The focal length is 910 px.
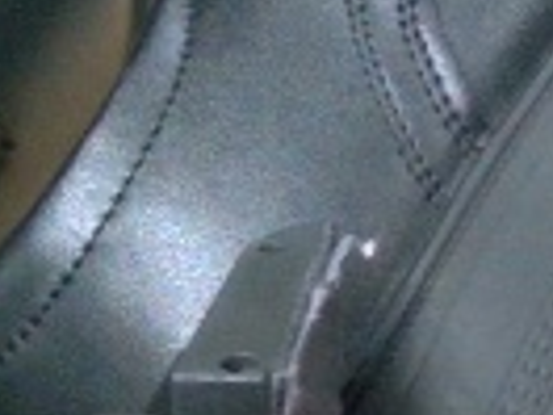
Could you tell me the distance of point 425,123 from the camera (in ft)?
0.416

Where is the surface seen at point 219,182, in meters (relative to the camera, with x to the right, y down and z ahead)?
(-0.007, -0.003, 0.135)

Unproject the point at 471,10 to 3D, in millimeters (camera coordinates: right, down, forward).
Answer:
(29, -30, 135)

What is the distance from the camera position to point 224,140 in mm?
139

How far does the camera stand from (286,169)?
0.132 m

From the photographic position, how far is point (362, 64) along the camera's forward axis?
13.5cm

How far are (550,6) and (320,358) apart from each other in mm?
76

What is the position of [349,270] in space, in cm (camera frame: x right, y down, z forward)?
(0.8, 0.7, 9.9)

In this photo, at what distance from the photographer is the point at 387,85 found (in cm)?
13.2

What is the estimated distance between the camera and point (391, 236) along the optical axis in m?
0.118

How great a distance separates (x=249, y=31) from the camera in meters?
0.148

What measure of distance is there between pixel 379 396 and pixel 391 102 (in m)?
0.047

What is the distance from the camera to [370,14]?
0.139 m

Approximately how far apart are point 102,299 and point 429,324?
49mm

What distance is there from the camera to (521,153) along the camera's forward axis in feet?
0.394

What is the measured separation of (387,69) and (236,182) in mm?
27
